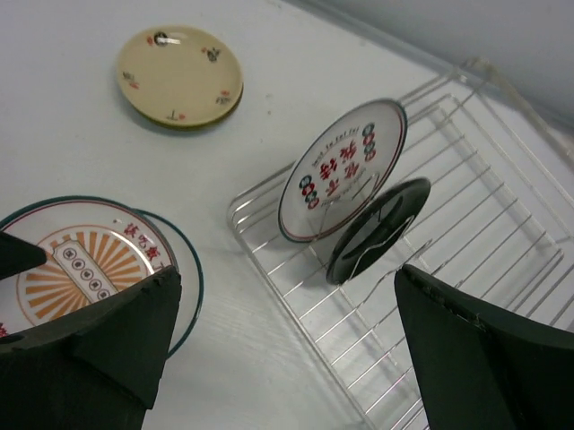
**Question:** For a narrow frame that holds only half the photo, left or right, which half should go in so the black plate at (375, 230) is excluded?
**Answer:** left

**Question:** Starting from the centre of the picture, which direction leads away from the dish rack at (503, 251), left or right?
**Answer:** left

